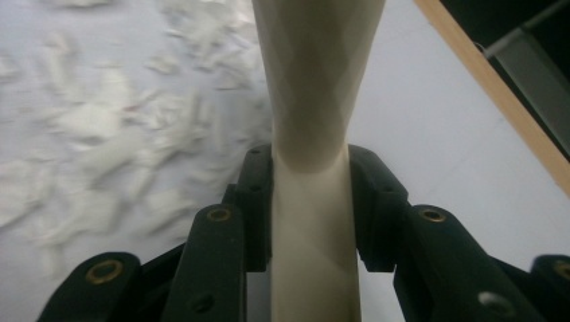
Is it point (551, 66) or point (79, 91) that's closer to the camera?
point (79, 91)
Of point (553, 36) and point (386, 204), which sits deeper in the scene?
point (553, 36)
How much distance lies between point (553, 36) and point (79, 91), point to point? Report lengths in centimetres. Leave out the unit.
155.6
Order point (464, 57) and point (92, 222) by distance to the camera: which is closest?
point (92, 222)
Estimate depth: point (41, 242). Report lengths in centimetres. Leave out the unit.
11.3
